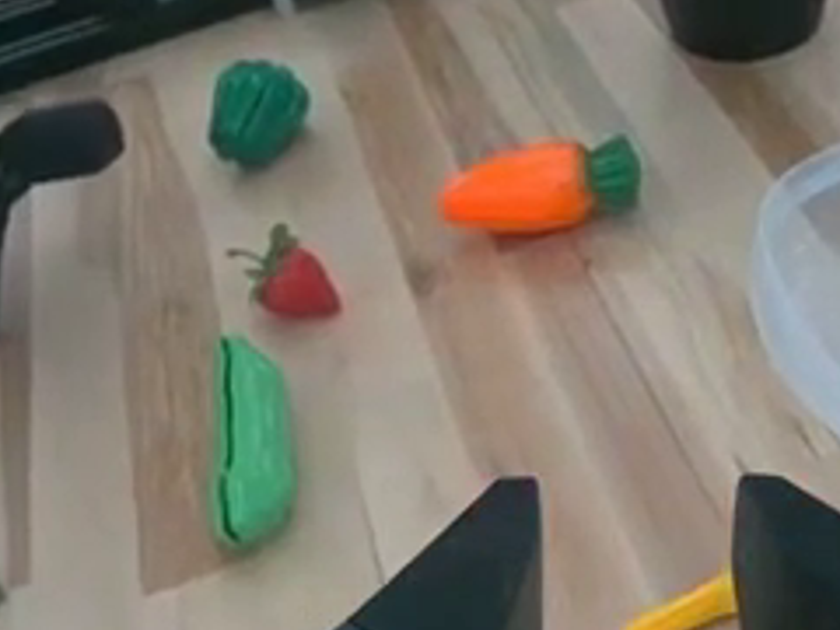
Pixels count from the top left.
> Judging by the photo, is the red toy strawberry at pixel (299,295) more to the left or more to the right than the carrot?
Left.
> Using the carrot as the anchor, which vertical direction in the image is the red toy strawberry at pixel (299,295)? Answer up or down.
Down.
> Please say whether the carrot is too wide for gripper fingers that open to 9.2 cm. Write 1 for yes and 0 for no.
0
